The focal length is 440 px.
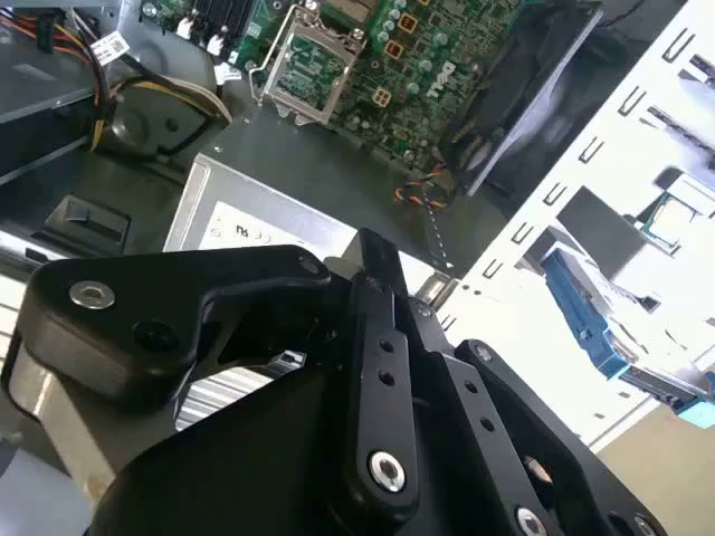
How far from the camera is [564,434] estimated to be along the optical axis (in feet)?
0.301

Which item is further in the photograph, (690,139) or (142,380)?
(690,139)

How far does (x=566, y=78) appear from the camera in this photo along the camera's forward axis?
0.607ft

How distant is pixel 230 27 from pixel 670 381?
1.208ft

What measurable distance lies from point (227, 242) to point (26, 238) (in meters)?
0.098

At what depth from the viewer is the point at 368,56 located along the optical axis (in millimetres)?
306

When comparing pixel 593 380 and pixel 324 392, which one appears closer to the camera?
pixel 324 392

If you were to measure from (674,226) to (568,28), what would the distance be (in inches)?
10.45

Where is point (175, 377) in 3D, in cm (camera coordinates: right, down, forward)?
(-2.8, 1.7, 6.7)

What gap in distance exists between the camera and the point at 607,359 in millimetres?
265

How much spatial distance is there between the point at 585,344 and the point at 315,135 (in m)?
0.230

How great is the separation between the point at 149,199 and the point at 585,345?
334 millimetres

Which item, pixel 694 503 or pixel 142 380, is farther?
pixel 694 503

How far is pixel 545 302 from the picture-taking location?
1.415 ft

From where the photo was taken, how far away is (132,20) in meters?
0.305

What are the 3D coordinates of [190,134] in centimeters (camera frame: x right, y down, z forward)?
(-13.1, -10.5, 34.6)

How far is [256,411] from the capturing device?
0.235 ft

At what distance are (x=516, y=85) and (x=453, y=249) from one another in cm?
9.0

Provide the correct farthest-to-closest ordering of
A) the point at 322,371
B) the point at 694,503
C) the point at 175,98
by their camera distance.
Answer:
the point at 694,503
the point at 175,98
the point at 322,371

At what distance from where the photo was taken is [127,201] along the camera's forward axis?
0.325 metres

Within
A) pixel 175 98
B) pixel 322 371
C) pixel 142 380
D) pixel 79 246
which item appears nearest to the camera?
pixel 142 380

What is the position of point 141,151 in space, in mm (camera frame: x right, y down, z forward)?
(-173, -93, 352)

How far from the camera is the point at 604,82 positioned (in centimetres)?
17.8
